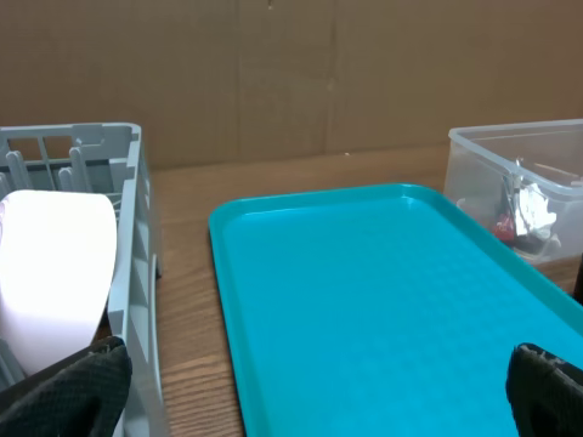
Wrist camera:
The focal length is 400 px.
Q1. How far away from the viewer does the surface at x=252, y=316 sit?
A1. 13.1in

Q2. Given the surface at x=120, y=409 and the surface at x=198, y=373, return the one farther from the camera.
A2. The surface at x=198, y=373

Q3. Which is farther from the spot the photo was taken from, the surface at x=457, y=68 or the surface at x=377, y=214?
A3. The surface at x=457, y=68

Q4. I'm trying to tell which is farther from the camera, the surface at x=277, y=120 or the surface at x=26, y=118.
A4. The surface at x=277, y=120

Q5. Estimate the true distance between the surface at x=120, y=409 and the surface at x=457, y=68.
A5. 28.8in

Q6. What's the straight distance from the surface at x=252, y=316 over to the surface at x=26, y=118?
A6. 15.9in

